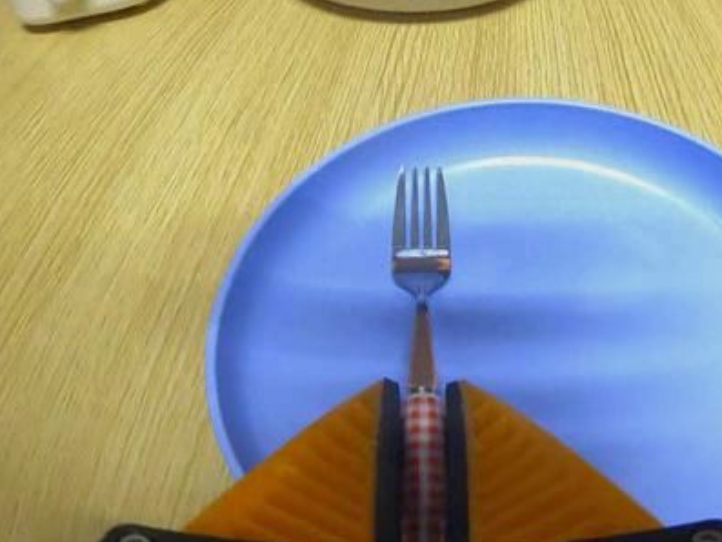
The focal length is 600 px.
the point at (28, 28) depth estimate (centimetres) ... 36.0
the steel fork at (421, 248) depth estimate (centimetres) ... 20.2
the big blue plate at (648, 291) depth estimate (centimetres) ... 18.7
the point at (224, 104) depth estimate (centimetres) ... 27.8
